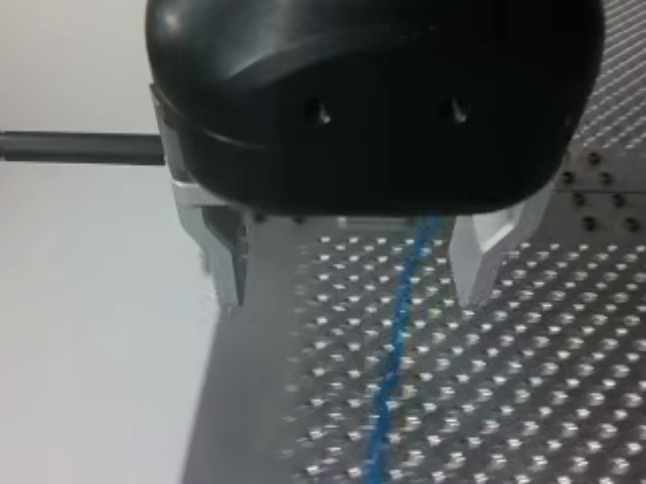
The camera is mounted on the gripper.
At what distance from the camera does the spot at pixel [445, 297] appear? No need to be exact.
39 cm
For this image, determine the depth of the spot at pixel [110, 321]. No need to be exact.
39 cm
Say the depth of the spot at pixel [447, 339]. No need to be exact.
36 cm
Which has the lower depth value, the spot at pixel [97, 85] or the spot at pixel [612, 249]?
the spot at pixel [612, 249]
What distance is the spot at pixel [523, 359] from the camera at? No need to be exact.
35 cm
